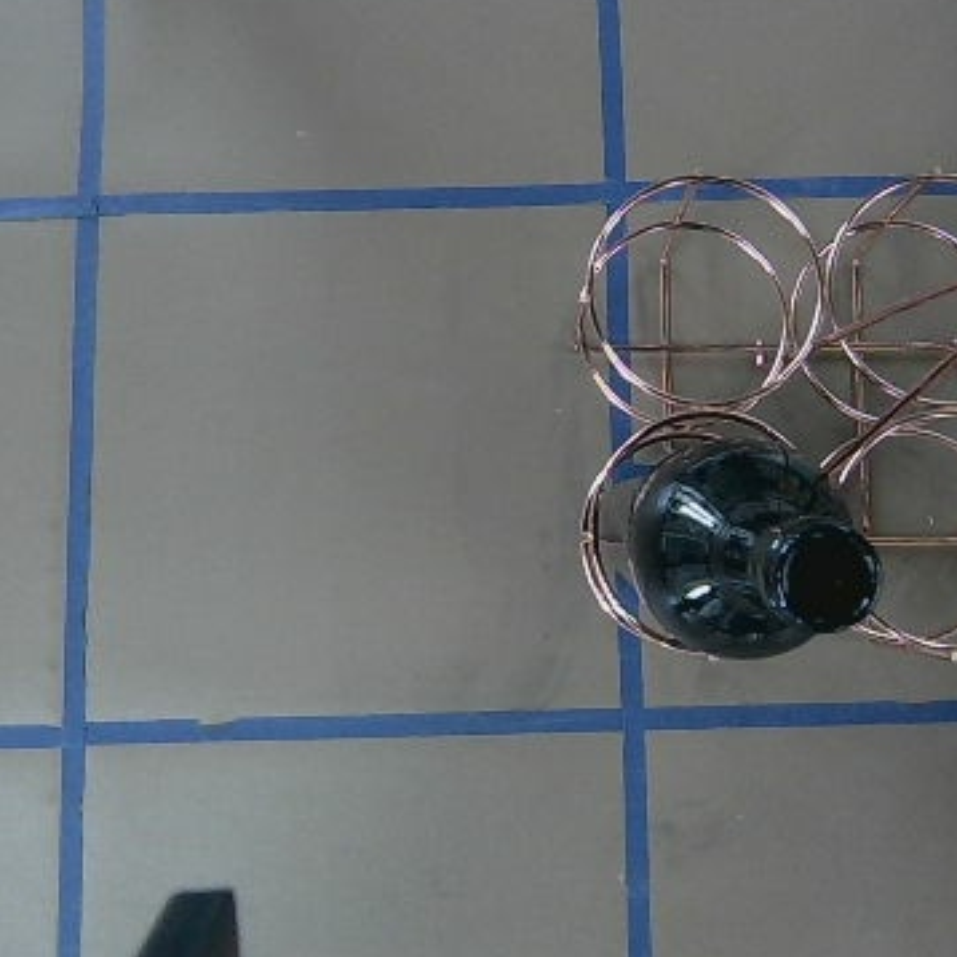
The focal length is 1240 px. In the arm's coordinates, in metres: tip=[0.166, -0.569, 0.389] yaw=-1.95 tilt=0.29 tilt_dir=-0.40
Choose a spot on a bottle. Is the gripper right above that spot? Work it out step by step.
Bottle: pixel (752, 560)
Where the gripper would land: (544, 745)
Error right in the picture ≈ 0.052 m
Error up in the picture ≈ 0.058 m
Picture right, in the arm's axes = (cos(yaw), sin(yaw)) = (cos(-1.95), sin(-1.95)) = (-0.370, -0.929)
Picture up, in the arm's axes = (-sin(yaw), cos(yaw)) = (0.929, -0.370)
Move = error right × picture right + error up × picture up = 0.052 × (-0.370, -0.929) + 0.058 × (0.929, -0.370) = (0.035, -0.070) m
Goal = tip + move = (0.166, -0.569) + (0.035, -0.070) = (0.201, -0.639) m
Distance to move = √(0.035² + (-0.070)²) = 0.078 m
Lined up (within 0.02 m)? 0.078 ≥ 0.02, so no
